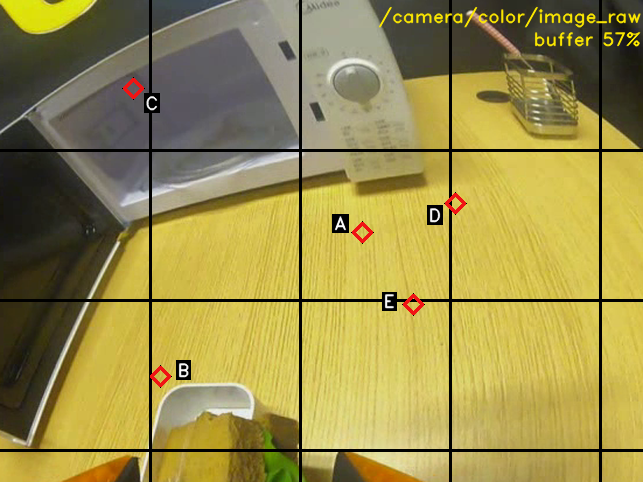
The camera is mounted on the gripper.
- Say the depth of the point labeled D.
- 0.357 m
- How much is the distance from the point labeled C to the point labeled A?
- 0.282 m
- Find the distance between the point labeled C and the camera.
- 0.331 m
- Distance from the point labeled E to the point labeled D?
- 0.138 m
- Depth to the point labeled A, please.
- 0.358 m
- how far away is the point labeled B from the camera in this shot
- 0.282 m
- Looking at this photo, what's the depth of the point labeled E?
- 0.280 m
